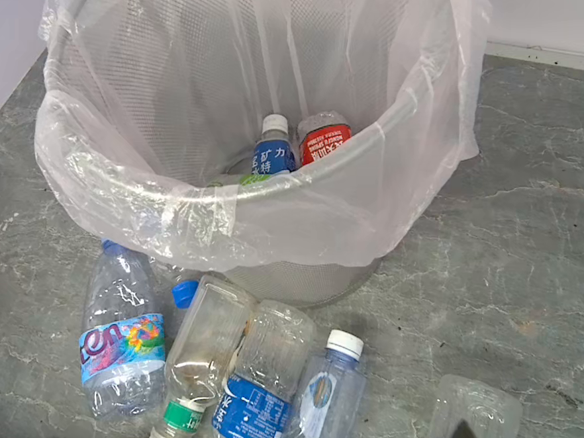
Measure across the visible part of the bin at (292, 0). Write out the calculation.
Physical size: about 26.9 cm
Opposite edges: (45, 67), (475, 105)
Apparent size = sqrt((475 - 45)^2 + (105 - 67)^2) = 432 px
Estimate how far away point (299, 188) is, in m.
0.221
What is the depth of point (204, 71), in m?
0.439
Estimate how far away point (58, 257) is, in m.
0.583
